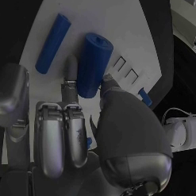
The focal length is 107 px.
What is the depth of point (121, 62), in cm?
15.9
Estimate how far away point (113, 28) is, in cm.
12.8
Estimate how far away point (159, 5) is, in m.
0.139
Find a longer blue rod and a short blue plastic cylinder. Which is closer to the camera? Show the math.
Longer blue rod: pixel (53, 44), depth ≈ 9.0 cm
Short blue plastic cylinder: pixel (92, 63), depth ≈ 11.2 cm
Compare the depths: 9.0 < 11.2
Answer: longer blue rod
